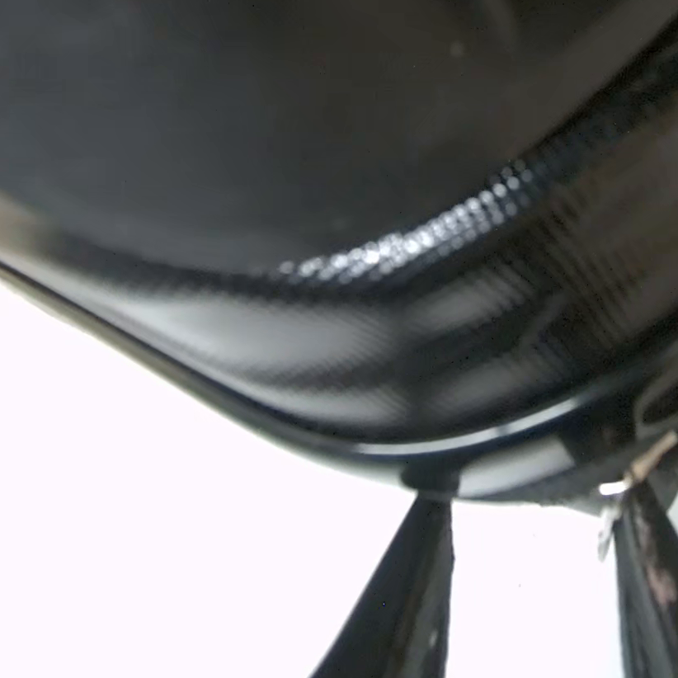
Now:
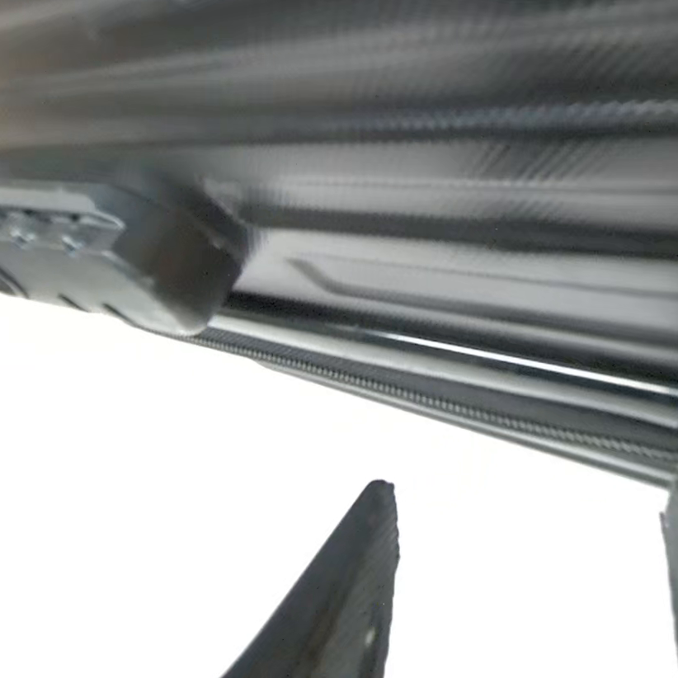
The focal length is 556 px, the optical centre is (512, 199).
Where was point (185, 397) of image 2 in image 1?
[28, 486]
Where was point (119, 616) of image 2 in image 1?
out of view
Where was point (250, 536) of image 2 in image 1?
[59, 647]
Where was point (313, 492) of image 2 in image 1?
[126, 590]
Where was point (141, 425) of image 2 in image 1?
out of view
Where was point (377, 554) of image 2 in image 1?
on the gripper
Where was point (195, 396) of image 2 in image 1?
[37, 485]
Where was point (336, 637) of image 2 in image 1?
on the gripper
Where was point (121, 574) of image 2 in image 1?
out of view
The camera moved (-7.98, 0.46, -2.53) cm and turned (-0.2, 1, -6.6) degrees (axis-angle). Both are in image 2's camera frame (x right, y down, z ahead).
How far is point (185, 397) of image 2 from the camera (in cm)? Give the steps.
Match in image 1: (28, 486)
Lens distortion: small, but non-square pixels can throw off triangulation
Estimated depth ≈ 28.3 cm
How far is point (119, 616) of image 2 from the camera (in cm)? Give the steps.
Match in image 1: out of view, so can't triangulate
Estimated depth ≈ 22.4 cm
